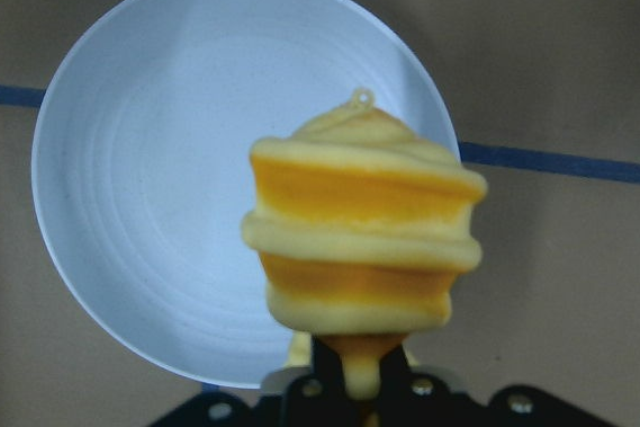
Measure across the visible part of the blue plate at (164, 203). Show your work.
Physical size ≈ 19.4 cm
Opposite edges: (87, 312), (352, 1)
Size in the image = √((352 - 87)² + (312 - 1)²) = 409 px
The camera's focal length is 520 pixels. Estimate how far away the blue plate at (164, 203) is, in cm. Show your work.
Depth = focal length · physical size / size in the image = 520 · 19.4 / 409 = 24.7 cm
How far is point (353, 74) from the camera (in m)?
0.249
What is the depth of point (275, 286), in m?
0.135
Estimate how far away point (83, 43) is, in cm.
23.0
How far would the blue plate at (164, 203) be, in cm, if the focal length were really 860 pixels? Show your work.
Depth = focal length · physical size / size in the image = 860 · 19.4 / 409 = 40.8 cm
